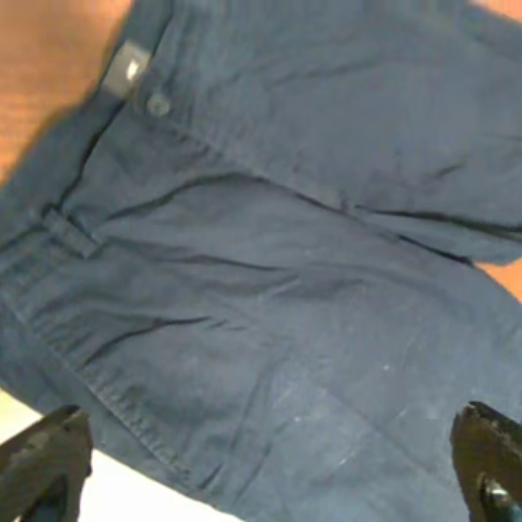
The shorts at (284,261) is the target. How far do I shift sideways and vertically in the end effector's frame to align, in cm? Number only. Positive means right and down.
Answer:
0.9, 9.7
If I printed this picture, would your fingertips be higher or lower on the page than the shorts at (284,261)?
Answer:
lower
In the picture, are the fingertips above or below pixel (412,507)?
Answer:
above
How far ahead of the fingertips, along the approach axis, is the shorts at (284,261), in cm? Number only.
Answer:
27.4
